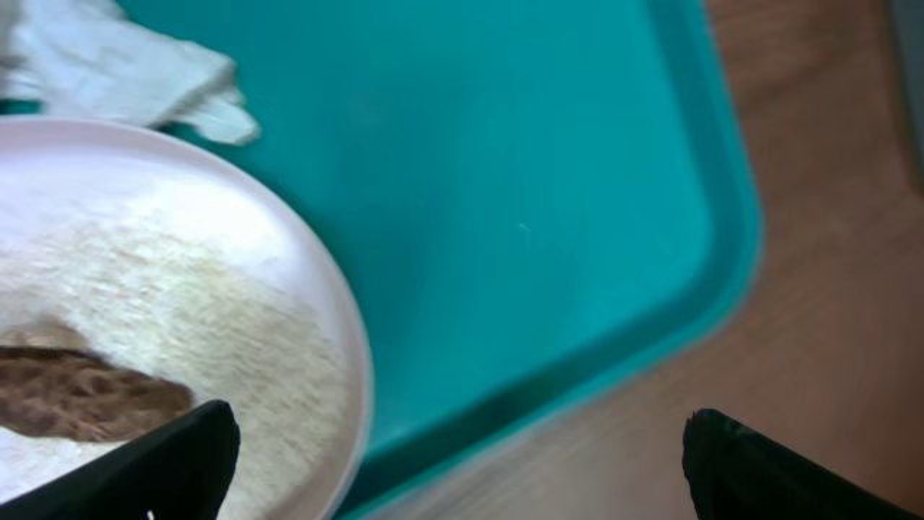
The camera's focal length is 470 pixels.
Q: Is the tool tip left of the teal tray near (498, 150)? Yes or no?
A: Yes
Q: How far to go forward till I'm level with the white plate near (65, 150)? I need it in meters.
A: 0.079 meters
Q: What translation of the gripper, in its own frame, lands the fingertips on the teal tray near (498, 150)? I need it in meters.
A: 0.015 meters to the right, 0.027 meters up, 0.128 meters forward
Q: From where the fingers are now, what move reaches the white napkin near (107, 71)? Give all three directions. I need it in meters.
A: 0.113 meters to the left, 0.062 meters up, 0.088 meters forward
